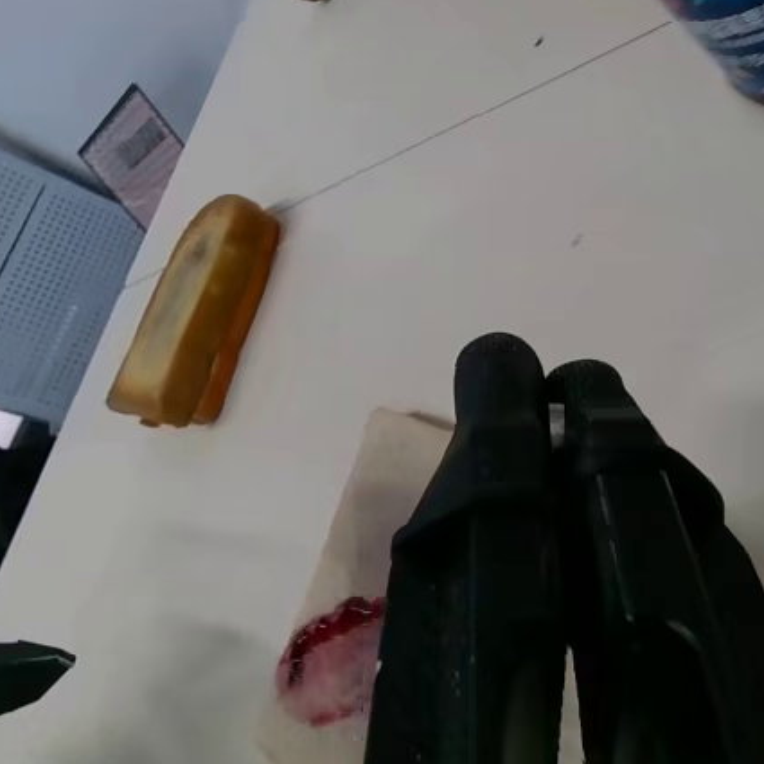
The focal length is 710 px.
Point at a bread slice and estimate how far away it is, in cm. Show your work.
Location: (177, 373)
Endpoints: (155, 424), (251, 203)
Apparent span = √((251 − 155)² + (424 − 203)²) = 241 px
Physical span ≈ 13.6 cm
Depth = focal length × physical span ÷ apparent span = 710 × 13.6 ÷ 241 = 40.1 cm
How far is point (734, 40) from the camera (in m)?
0.159
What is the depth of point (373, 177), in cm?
35.6
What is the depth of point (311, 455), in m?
0.287
